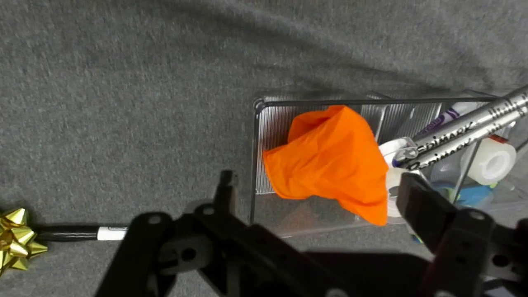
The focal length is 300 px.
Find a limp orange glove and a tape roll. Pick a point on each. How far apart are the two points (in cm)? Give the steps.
Limp orange glove: pixel (330, 161), depth ≈ 24.0 cm
Tape roll: pixel (493, 163), depth ≈ 35.0 cm
Offset across the image ≈ 21.2 cm
Depth offset = 35.0 - 24.0 = 11.0 cm
Distance = sqrt(offset across the image^2 + depth offset^2) = sqrt(21.2^2 + 11.0^2) = 23.9 cm
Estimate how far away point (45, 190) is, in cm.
26.6
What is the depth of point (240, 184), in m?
0.31
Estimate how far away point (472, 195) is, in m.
0.37
